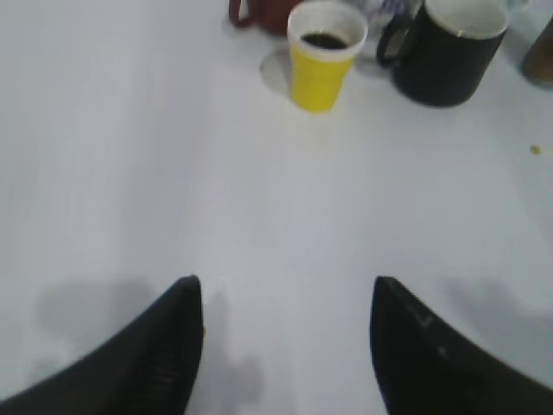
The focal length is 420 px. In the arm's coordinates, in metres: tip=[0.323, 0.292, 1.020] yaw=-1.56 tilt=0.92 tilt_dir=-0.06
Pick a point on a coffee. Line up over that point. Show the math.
Coffee: at (325, 39)
Where the gripper would land: (253, 398)
Gap right in the image ≈ 0.055 m
Gap up in the image ≈ 0.305 m
Image right, in the arm's axes = (cos(yaw), sin(yaw)) = (cos(-1.56), sin(-1.56)) = (0.011, -1.000)
Image up, in the arm's axes = (-sin(yaw), cos(yaw)) = (1.000, 0.011)
Move = gap right × image right + gap up × image up = 0.055 × (0.011, -1.000) + 0.305 × (1.000, 0.011) = (0.306, -0.052) m
New position = tip + move = (0.323, 0.292) + (0.306, -0.052) = (0.629, 0.240) m
Length of the move = √(0.306² + (-0.052)²) = 0.310 m
Lined up before moving (within 0.02 m)? 0.310 ≥ 0.02, so no
